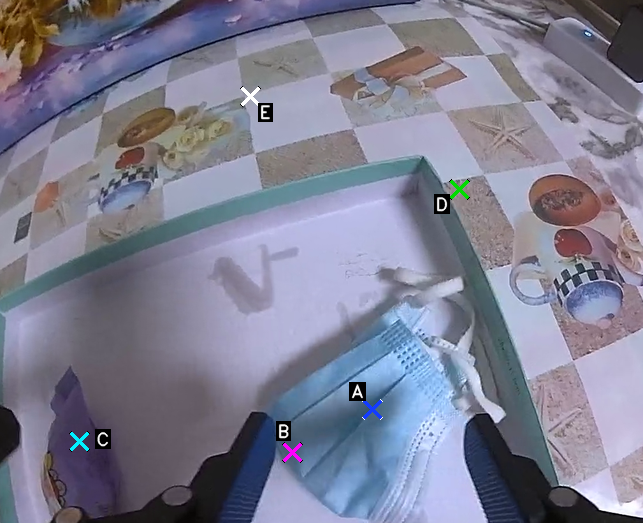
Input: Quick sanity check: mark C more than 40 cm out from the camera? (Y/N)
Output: N
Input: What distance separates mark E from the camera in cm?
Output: ~28.3 cm
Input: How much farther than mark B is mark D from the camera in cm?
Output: ~7.4 cm
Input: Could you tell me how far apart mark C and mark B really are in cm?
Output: ~11.0 cm
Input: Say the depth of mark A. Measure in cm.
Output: ~14.7 cm
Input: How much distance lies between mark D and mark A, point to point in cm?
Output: ~14.4 cm
